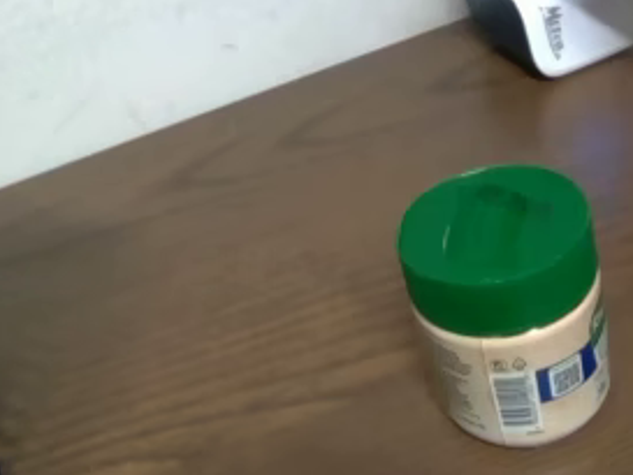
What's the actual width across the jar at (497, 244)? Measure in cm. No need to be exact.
6 cm

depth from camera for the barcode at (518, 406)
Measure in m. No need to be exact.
0.26 m

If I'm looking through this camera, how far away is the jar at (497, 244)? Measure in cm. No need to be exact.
25 cm

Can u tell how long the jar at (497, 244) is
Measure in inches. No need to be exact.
4 in

